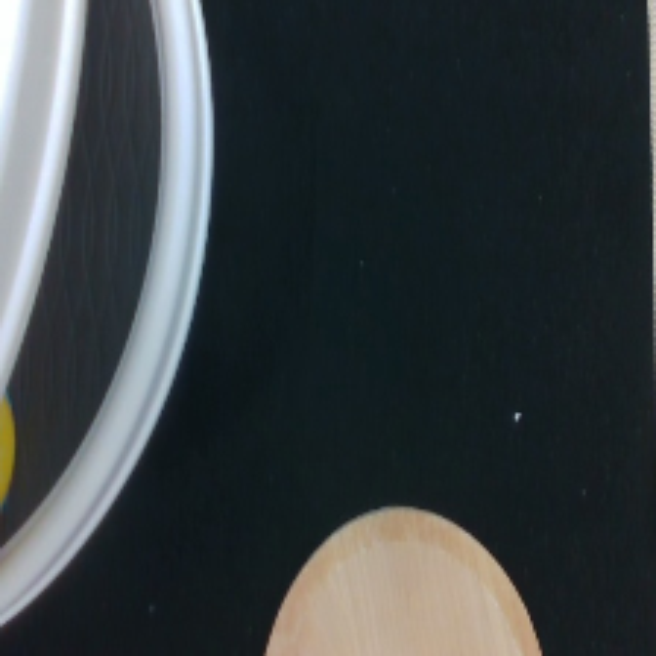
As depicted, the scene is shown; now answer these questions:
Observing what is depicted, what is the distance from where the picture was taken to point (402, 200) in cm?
33.0

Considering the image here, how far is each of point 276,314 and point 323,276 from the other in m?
0.024

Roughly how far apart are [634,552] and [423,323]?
0.116 meters

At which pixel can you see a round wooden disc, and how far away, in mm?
[402, 587], 310 mm

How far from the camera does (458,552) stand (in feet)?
1.030

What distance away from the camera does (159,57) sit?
0.301 m

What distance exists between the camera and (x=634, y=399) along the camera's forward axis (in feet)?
1.079

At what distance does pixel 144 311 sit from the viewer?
11.77 inches

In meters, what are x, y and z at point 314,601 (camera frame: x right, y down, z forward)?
(-0.010, 0.078, 0.310)

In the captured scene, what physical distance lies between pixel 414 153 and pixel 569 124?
0.234 ft

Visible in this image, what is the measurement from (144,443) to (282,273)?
0.258ft

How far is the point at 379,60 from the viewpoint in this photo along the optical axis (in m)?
0.332

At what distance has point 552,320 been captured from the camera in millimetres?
329

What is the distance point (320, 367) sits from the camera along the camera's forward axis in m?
0.328

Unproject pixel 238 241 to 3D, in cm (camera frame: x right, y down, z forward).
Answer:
(-4.6, -2.7, 32.9)
